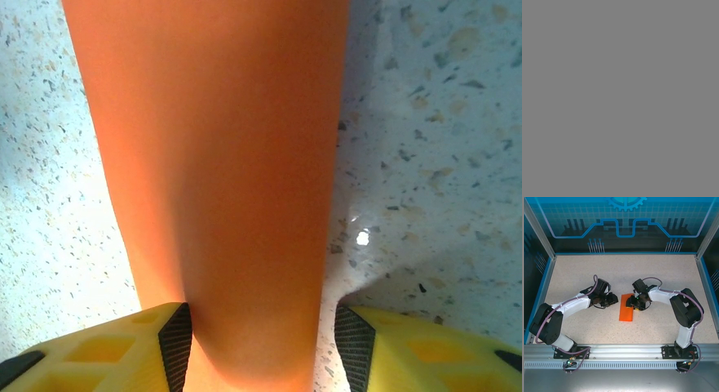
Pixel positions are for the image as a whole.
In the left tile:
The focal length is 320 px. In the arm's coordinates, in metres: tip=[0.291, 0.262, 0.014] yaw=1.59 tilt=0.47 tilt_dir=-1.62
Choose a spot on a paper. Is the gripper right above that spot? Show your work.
Paper: at (221, 163)
Where the gripper would land: (266, 318)
Offset right in the picture ≈ -0.011 m
Offset up in the picture ≈ 0.046 m
Picture right, in the arm's axes = (cos(yaw), sin(yaw)) = (cos(1.59), sin(1.59)) = (-0.019, 1.000)
Picture up, in the arm's axes = (-sin(yaw), cos(yaw)) = (-1.000, -0.019)
Move = offset right × picture right + offset up × picture up = -0.011 × (-0.019, 1.000) + 0.046 × (-1.000, -0.019) = (-0.046, -0.012) m
Target = tip + move = (0.291, 0.262) + (-0.046, -0.012) = (0.245, 0.250) m
Length of the move = √((-0.046)² + (-0.012)²) = 0.048 m
Lined up (within 0.02 m)? 0.048 ≥ 0.02, so no
